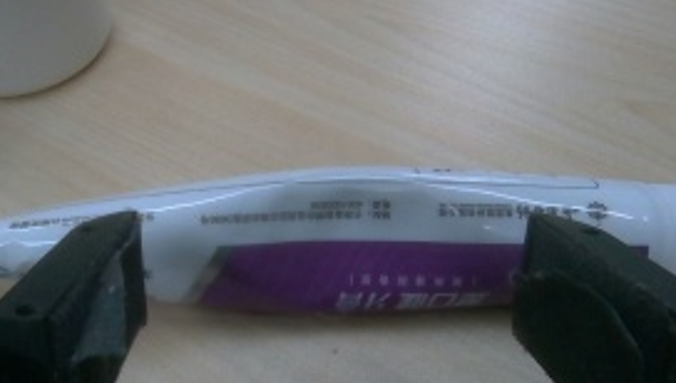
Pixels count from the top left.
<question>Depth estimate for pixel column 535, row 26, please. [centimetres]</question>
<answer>Its depth is about 22.8 cm.</answer>
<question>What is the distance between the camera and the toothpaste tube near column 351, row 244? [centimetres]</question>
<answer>The depth is 13.1 cm.</answer>
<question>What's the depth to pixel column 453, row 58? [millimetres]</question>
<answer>The depth is 213 mm.</answer>
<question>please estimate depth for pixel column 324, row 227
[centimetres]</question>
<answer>Roughly 12.9 cm.</answer>
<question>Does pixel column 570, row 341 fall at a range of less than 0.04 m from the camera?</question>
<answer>No.</answer>
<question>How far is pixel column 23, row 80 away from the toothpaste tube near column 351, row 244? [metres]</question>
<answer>~0.136 m</answer>
